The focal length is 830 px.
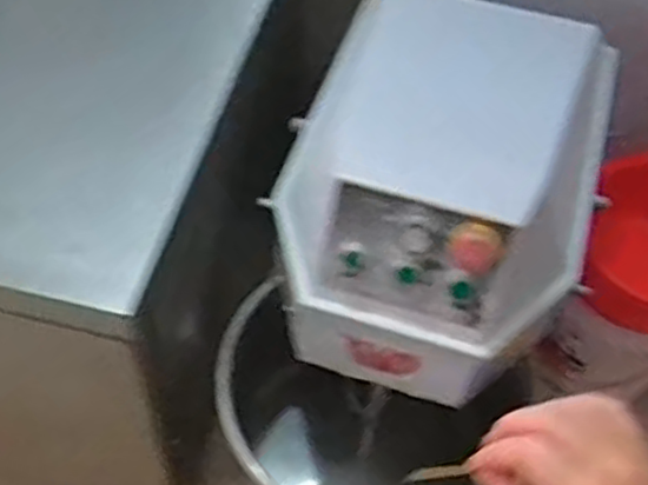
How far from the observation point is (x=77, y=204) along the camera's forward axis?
916 mm

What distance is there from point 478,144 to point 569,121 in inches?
4.36

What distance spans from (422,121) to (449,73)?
0.07 meters

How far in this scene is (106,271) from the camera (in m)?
0.87

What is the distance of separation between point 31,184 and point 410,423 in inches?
27.67

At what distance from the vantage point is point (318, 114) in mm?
1130

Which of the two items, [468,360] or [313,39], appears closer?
[468,360]

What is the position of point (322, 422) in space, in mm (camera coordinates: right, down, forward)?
(-3, 289, 1317)

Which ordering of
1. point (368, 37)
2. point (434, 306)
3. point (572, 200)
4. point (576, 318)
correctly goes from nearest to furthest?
1. point (434, 306)
2. point (572, 200)
3. point (368, 37)
4. point (576, 318)

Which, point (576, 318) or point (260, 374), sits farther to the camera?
point (576, 318)

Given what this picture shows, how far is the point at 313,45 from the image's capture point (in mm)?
1443

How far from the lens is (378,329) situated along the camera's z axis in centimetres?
93.3

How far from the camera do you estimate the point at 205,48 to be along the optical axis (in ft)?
3.40

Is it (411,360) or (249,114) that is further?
(249,114)

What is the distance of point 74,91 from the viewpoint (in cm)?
98.3

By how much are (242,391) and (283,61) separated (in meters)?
0.57

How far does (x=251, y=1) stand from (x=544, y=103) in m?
0.41

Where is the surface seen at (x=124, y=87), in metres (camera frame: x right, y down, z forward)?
(-0.241, -0.186, 0.991)

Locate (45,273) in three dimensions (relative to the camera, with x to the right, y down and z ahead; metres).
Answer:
(-0.296, 0.033, 0.859)

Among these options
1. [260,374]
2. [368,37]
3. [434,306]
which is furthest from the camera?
[260,374]

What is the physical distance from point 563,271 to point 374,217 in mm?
245

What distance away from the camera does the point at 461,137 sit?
1047 mm

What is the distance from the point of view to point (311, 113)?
1.14m
